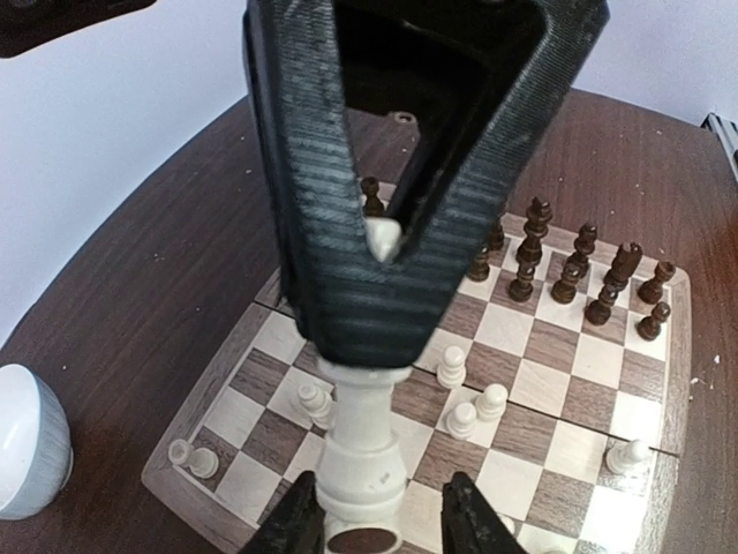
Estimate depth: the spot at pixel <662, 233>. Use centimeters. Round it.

28 cm.

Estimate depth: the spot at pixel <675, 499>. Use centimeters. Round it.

16 cm.

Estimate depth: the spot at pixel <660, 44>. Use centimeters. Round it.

38 cm.

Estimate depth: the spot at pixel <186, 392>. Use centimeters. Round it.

25 cm.

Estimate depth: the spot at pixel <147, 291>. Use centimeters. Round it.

31 cm.

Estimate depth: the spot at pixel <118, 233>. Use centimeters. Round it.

38 cm.

